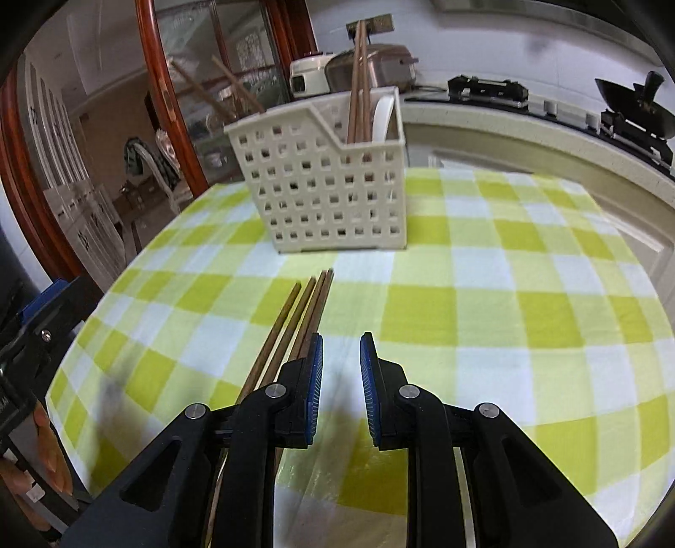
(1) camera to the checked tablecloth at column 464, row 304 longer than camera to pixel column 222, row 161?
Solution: No
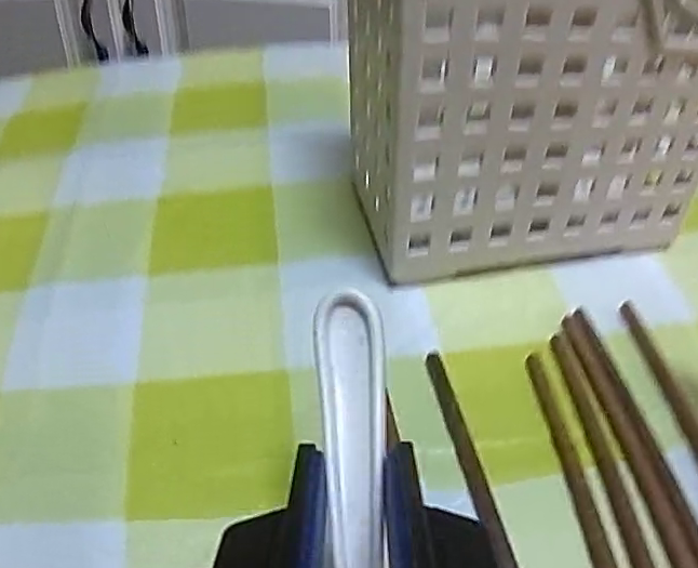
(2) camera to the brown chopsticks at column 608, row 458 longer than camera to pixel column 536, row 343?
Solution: No
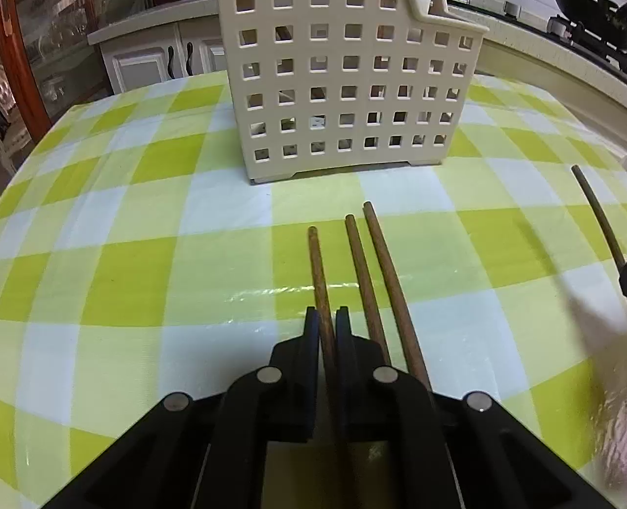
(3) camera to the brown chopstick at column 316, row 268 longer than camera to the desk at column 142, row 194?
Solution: No
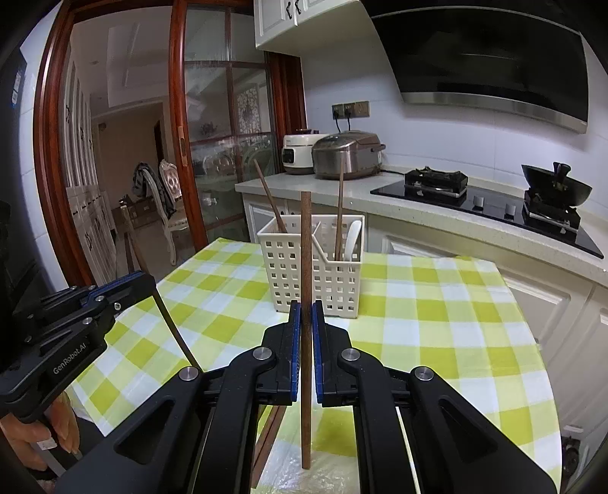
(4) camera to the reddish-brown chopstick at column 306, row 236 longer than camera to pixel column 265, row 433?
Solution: No
